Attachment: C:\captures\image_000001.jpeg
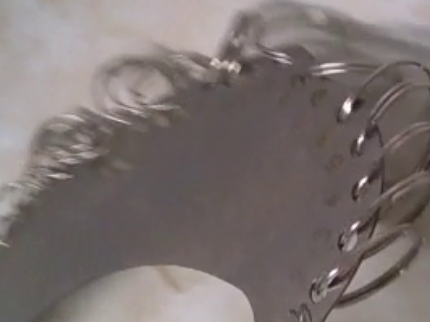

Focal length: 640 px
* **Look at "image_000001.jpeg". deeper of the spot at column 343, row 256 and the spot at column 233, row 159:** the spot at column 233, row 159
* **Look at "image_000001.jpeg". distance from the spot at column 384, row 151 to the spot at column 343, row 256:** 2.4 centimetres
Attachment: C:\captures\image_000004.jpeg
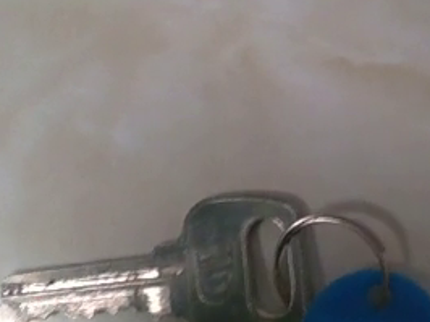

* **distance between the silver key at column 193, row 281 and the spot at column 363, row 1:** 5.2 centimetres
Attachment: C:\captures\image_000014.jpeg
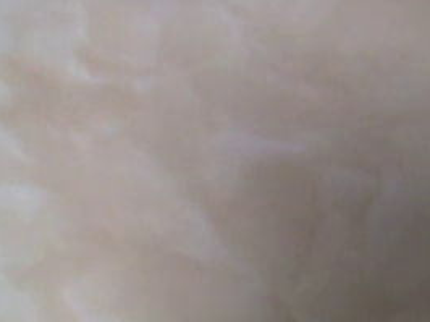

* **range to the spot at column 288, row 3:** 13.8 centimetres
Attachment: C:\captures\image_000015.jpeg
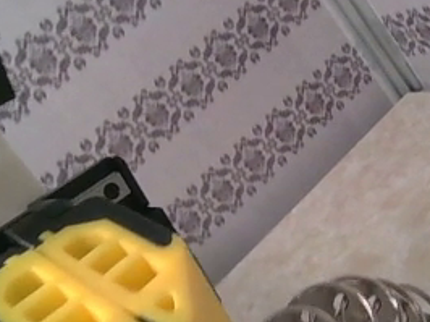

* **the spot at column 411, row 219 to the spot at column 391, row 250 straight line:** 4.2 centimetres
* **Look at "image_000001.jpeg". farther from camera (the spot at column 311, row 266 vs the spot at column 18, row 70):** the spot at column 18, row 70
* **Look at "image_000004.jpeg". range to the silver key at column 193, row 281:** 10.3 centimetres
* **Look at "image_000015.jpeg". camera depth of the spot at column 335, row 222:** 72.4 centimetres
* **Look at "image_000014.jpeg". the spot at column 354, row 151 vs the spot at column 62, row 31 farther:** the spot at column 62, row 31
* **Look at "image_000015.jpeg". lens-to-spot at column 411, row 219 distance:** 62.1 centimetres
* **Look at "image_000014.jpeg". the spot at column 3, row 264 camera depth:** 15.1 centimetres
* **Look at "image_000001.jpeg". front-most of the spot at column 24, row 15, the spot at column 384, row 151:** the spot at column 384, row 151
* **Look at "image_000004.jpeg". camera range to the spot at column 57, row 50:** 11.3 centimetres
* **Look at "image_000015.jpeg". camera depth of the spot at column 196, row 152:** 84.2 centimetres
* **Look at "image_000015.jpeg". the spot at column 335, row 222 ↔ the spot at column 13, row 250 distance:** 57.0 centimetres
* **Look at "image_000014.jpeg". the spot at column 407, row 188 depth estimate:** 12.3 centimetres
